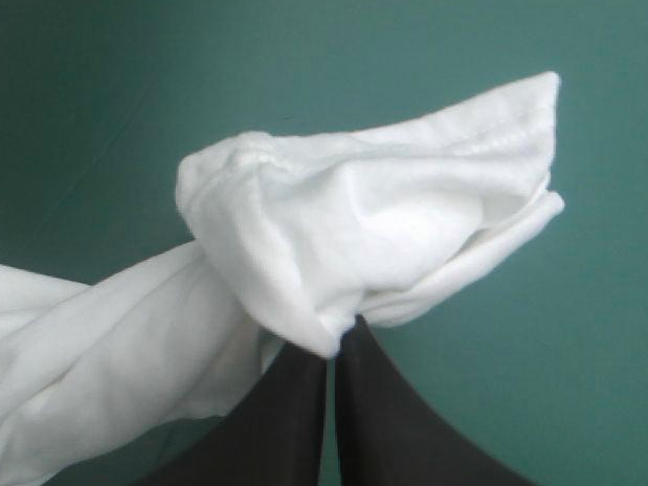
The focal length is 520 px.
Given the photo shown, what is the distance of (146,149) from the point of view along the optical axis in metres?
0.184

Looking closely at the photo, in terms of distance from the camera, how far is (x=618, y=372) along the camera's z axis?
204mm

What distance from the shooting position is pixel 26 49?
0.591ft

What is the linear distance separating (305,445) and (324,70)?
0.498 feet

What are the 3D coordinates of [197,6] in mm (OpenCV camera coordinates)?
(-47, -87, 188)

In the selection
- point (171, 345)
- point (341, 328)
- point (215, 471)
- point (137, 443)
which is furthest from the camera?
point (137, 443)

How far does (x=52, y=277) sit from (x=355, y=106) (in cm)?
12.3

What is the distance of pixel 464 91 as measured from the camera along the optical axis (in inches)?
7.83

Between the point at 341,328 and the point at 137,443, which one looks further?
the point at 137,443

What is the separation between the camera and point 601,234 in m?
0.204

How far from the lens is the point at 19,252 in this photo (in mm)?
178

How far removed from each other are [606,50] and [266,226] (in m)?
0.175

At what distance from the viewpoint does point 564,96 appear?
0.204 m

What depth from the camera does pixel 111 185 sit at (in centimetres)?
18.3

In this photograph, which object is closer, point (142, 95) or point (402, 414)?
point (402, 414)

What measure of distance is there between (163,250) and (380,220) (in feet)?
0.313

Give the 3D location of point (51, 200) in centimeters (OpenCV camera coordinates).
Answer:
(-9.4, -1.5, 18.0)

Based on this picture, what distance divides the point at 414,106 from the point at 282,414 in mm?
147

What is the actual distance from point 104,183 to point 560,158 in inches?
6.77

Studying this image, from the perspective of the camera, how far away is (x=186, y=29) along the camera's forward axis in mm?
187

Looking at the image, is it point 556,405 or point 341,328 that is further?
point 556,405

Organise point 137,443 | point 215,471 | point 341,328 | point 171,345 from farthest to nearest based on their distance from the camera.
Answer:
point 137,443
point 171,345
point 341,328
point 215,471

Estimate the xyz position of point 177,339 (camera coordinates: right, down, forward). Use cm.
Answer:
(-3.8, 2.5, 13.5)
